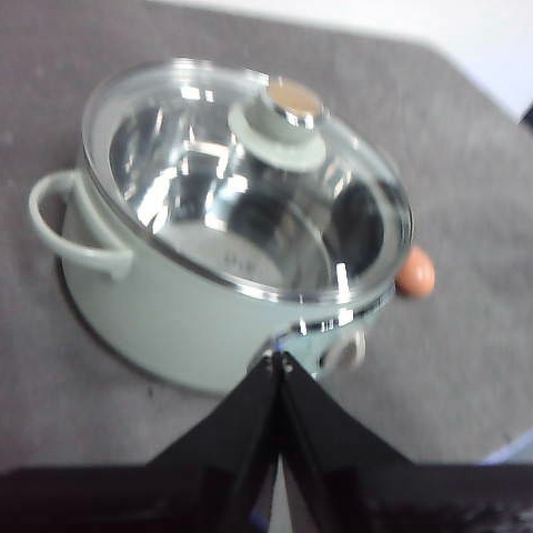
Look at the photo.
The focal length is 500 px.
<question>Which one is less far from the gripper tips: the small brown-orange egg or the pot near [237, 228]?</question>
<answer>The pot.</answer>
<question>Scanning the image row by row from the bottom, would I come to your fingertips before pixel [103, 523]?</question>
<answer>No.</answer>
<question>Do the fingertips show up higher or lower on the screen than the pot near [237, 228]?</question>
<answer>Lower.</answer>
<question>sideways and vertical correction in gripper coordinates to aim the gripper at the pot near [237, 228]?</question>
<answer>3.9 cm left, 6.2 cm down.</answer>
